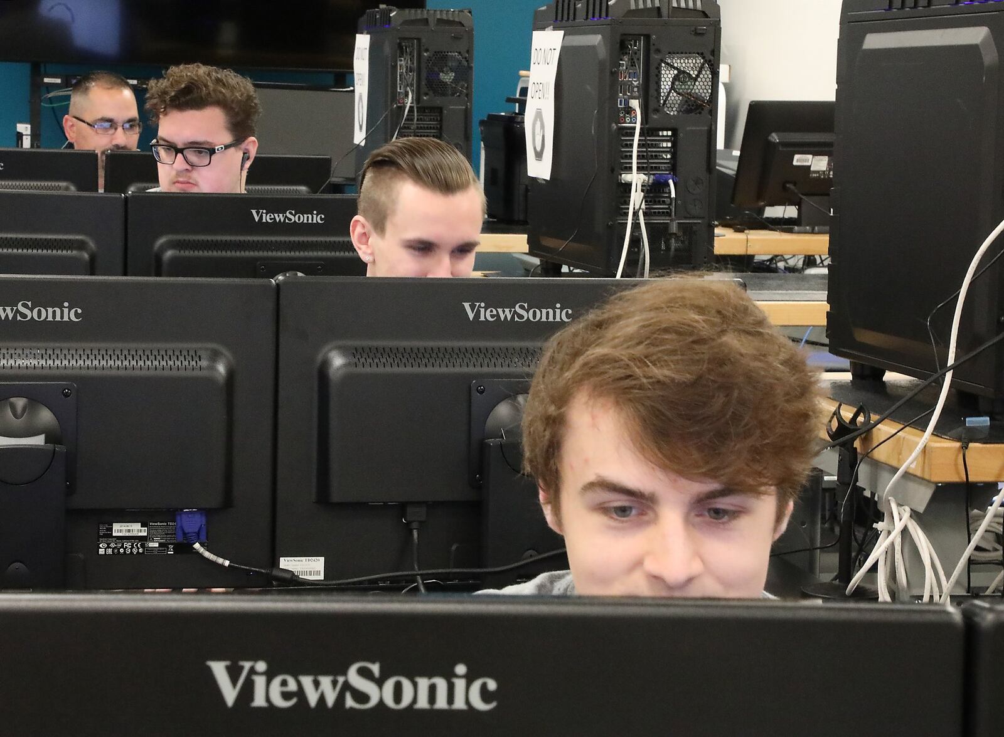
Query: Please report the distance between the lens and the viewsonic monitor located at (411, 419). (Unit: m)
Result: 2.19 m
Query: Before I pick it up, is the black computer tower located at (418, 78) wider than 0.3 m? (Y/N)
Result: N
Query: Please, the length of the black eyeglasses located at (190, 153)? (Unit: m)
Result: 0.17 m
